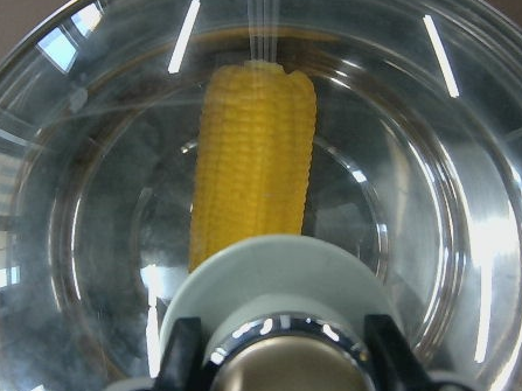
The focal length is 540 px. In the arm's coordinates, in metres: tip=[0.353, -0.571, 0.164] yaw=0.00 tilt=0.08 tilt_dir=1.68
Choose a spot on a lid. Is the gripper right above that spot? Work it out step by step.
Lid: at (460, 174)
Spot straight below the gripper: (281, 345)
Gap right in the image ~ 0.085 m
Gap up in the image ~ 0.044 m
Image right, in the arm's axes = (cos(yaw), sin(yaw)) = (cos(0.00), sin(0.00)) = (1.000, 0.000)
Image up, in the arm's axes = (-sin(yaw), cos(yaw)) = (0.000, 1.000)
Move = gap right * image right + gap up * image up = 0.085 * (1.000, 0.000) + 0.044 * (0.000, 1.000) = (0.085, 0.044) m
Target = tip + move = (0.353, -0.571) + (0.085, 0.044) = (0.438, -0.527) m
Length of the move = sqrt(0.085**2 + 0.044**2) = 0.096 m
Lined up (within 0.02 m)? 0.096 >= 0.02, so no
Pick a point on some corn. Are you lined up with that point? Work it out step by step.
Corn: at (259, 107)
Spot straight below the gripper: (281, 345)
Gap right in the image ~ -0.004 m
Gap up in the image ~ 0.074 m
Image right, in the arm's axes = (cos(yaw), sin(yaw)) = (cos(0.00), sin(0.00)) = (1.000, 0.000)
Image up, in the arm's axes = (-sin(yaw), cos(yaw)) = (0.000, 1.000)
Move = gap right * image right + gap up * image up = -0.004 * (1.000, 0.000) + 0.074 * (0.000, 1.000) = (-0.004, 0.074) m
Target = tip + move = (0.353, -0.571) + (-0.004, 0.074) = (0.349, -0.497) m
Length of the move = sqrt((-0.004)**2 + 0.074**2) = 0.074 m
Lined up (within 0.02 m)? 0.074 >= 0.02, so no
